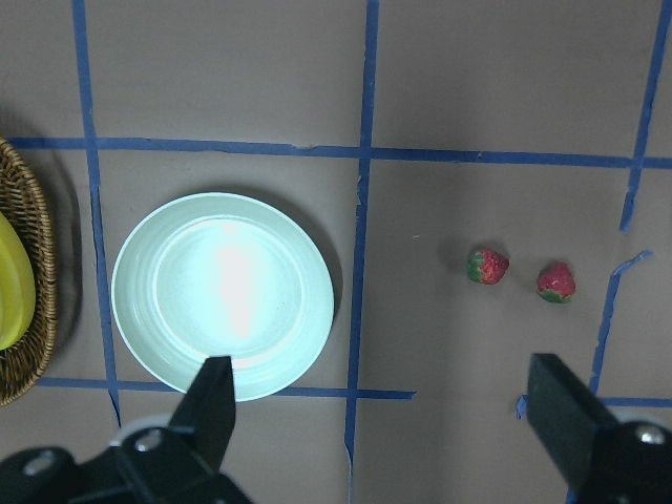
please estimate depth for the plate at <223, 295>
approx. 45.6 cm
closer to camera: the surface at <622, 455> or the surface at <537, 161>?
the surface at <622, 455>
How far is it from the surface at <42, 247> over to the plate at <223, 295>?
approx. 15.7 cm
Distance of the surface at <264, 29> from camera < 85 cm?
yes
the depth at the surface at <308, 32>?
approx. 40.1 cm
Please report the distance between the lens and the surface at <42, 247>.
approx. 42.0 cm
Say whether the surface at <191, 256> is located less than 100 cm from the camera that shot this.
yes
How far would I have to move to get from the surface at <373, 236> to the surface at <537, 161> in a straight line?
approx. 15.7 cm
